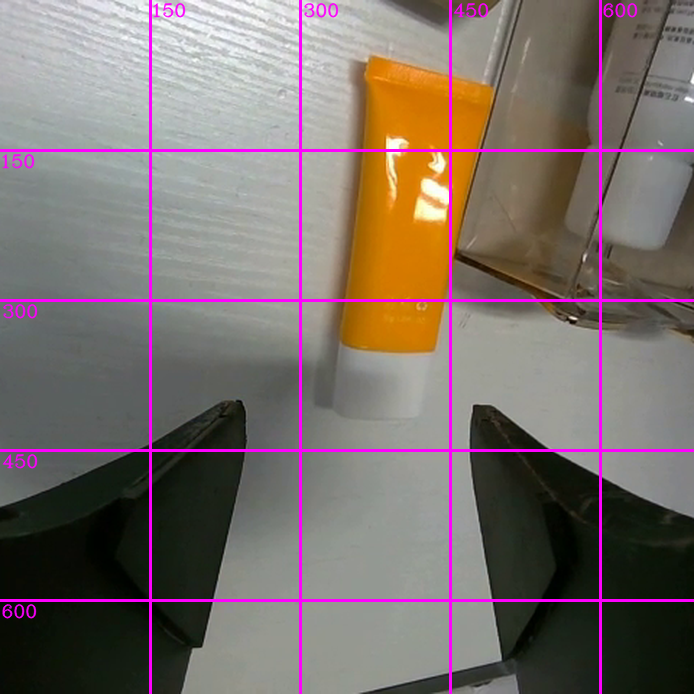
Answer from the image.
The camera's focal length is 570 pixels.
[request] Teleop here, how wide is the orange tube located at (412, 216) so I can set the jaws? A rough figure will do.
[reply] 0.04 metres
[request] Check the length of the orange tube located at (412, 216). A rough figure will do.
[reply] 0.11 metres
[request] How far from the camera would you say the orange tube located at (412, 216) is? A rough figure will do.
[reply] 0.18 metres
